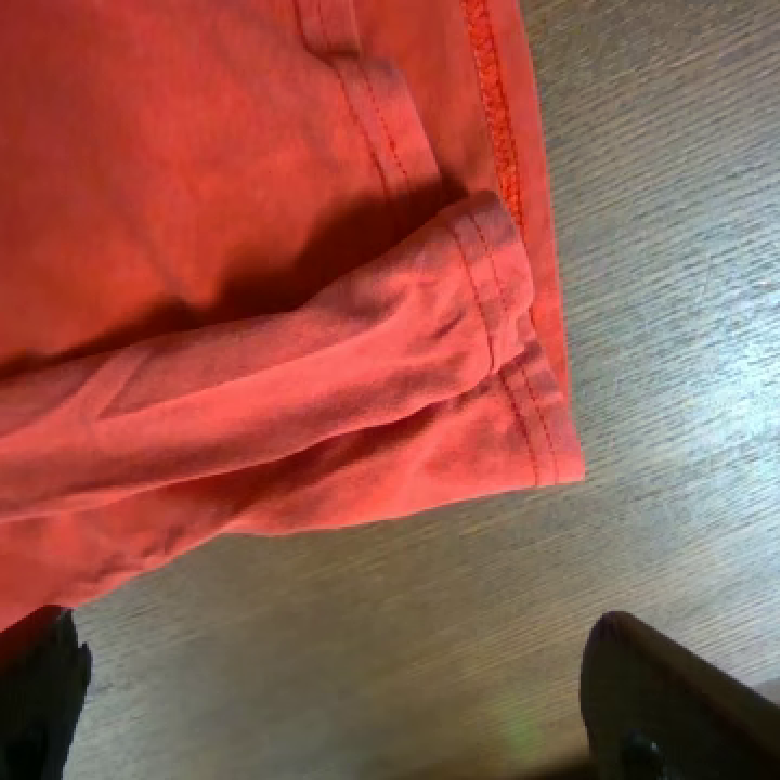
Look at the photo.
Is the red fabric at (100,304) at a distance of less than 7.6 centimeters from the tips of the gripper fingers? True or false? False.
